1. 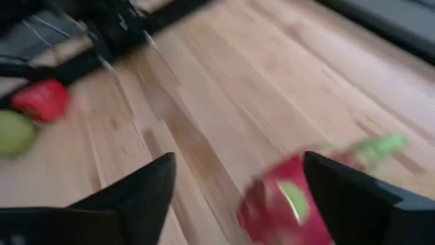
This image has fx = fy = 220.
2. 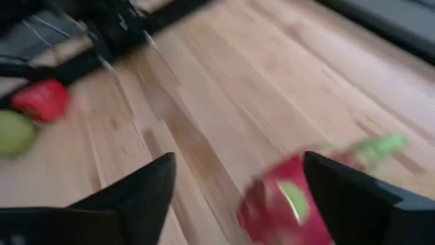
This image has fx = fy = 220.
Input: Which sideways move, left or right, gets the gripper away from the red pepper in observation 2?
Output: Right.
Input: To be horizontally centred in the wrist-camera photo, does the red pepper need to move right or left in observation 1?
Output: Right.
